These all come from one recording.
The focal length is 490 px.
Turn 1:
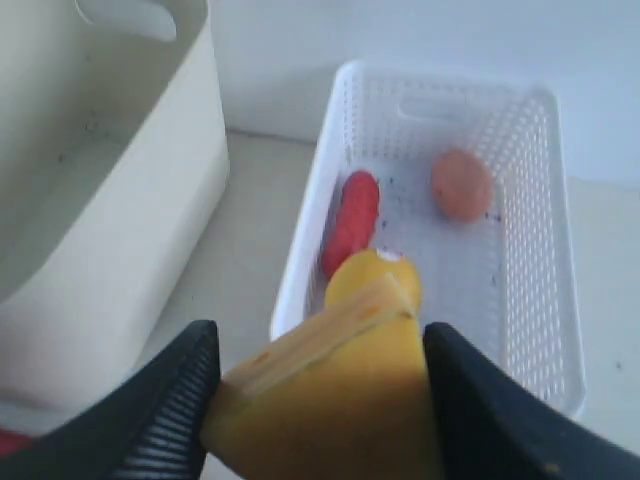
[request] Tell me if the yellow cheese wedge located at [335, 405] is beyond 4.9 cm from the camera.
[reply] yes
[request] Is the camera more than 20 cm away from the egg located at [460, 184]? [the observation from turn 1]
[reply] yes
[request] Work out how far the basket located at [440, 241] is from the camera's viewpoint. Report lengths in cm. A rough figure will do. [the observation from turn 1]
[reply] Estimated at 36 cm.
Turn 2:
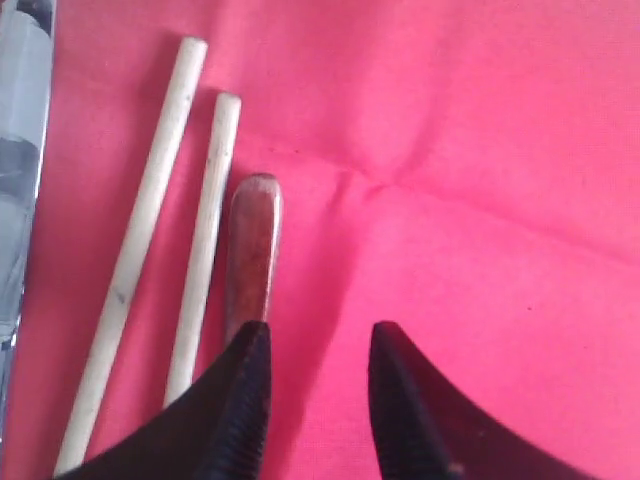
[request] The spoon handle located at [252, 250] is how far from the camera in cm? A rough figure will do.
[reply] Its depth is about 14 cm.
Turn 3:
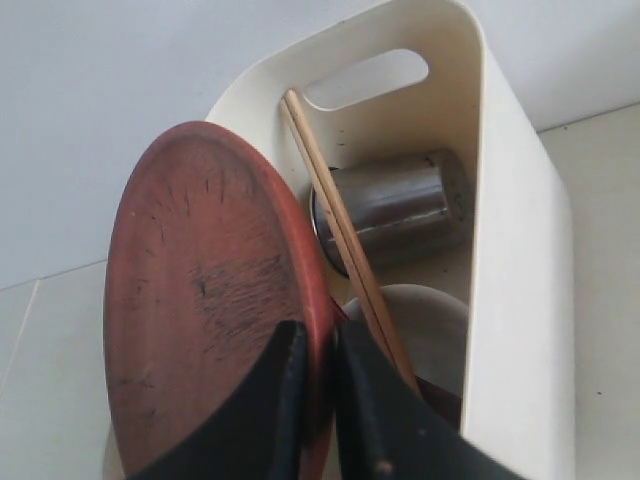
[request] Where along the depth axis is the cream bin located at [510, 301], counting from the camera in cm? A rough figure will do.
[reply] It's roughly 17 cm from the lens.
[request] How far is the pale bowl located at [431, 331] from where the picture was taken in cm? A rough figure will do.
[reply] 27 cm.
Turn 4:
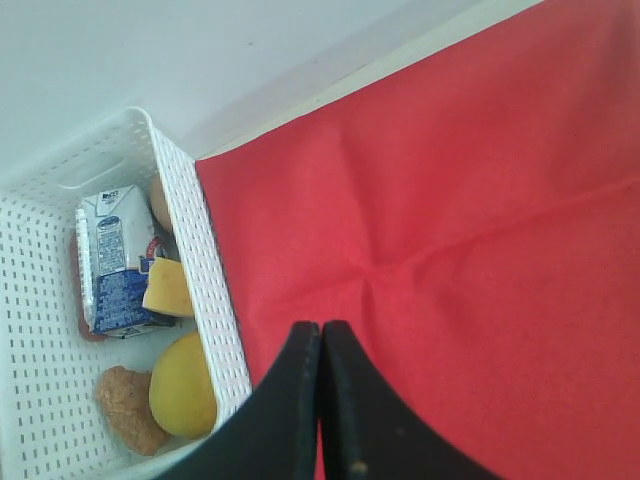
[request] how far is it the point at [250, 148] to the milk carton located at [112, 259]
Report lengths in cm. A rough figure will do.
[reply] Around 12 cm, point to point.
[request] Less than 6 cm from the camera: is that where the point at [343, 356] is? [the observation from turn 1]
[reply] no
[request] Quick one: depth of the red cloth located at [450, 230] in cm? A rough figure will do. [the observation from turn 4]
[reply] I'd say 31 cm.
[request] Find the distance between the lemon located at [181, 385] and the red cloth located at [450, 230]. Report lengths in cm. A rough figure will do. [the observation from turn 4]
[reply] About 19 cm apart.
